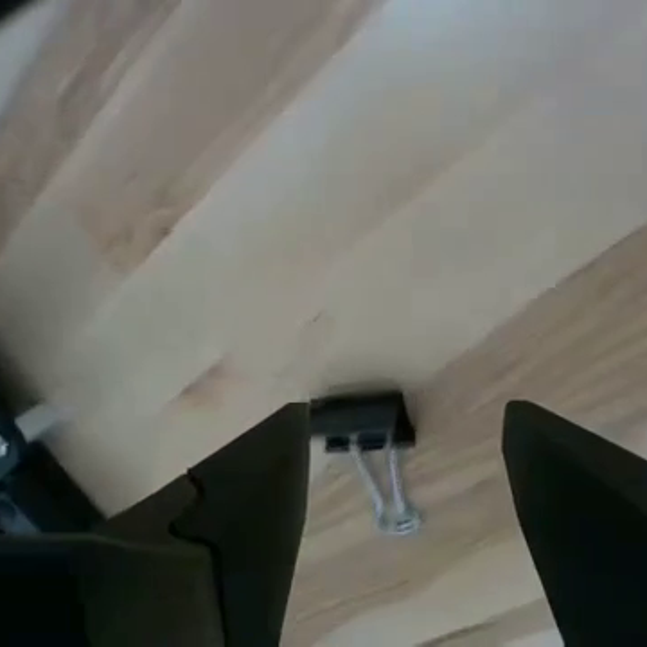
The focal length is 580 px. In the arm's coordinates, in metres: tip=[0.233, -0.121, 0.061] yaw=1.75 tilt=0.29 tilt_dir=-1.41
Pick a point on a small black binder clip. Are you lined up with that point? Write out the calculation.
Small black binder clip: pixel (365, 432)
Spot straight below the gripper: (463, 313)
Error right in the image ≈ -0.027 m
Error up in the image ≈ -0.039 m
Image right, in the arm's axes = (cos(yaw), sin(yaw)) = (cos(1.75), sin(1.75)) = (-0.178, 0.984)
Image up, in the arm's axes = (-sin(yaw), cos(yaw)) = (-0.984, -0.178)
Move = error right × image right + error up × image up = -0.027 × (-0.178, 0.984) + (-0.039) × (-0.984, -0.178) = (0.043, -0.020) m
Target = tip + move = (0.233, -0.121) + (0.043, -0.020) = (0.276, -0.141) m
Distance to move = √(0.043² + (-0.020)²) = 0.047 m
Lined up (within 0.02 m)? 0.047 ≥ 0.02, so no
